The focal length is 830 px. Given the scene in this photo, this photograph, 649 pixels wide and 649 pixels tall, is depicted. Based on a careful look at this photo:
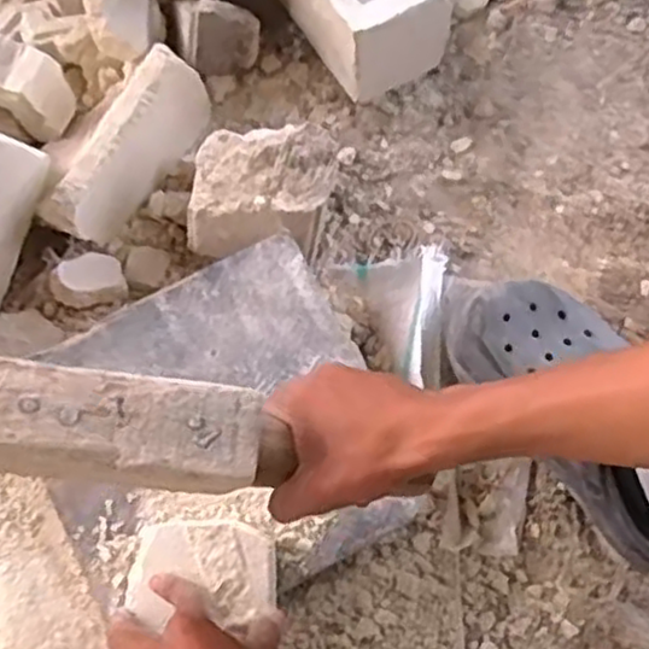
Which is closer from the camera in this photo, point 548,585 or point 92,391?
point 92,391

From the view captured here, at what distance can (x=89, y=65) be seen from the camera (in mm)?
793

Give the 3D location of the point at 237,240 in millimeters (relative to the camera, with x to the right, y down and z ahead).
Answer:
(-68, -66, 695)

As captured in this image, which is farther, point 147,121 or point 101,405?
point 147,121

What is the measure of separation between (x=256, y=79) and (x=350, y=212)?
0.16 meters

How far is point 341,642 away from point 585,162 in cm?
46.6

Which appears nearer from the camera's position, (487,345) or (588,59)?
(487,345)

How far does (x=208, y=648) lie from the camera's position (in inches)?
18.75

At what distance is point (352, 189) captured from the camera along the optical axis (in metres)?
0.76

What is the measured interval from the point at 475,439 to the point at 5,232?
455 millimetres

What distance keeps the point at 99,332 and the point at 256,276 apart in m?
0.12

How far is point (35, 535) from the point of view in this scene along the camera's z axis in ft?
2.06

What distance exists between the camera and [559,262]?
0.72 metres

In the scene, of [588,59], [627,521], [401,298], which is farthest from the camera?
[588,59]

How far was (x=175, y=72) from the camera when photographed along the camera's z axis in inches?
28.71

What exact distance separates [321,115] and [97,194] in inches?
8.57

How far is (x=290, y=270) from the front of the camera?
657mm

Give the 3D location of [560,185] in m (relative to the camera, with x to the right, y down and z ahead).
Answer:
(0.213, -0.125, 0.743)

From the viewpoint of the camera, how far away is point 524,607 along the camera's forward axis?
2.072 feet

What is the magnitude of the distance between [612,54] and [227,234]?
39.7 centimetres

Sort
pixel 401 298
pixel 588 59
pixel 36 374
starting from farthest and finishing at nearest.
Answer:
pixel 588 59
pixel 401 298
pixel 36 374

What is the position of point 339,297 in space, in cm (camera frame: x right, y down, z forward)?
(1.4, -2.2, 72.2)

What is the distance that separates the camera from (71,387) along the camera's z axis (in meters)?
0.41
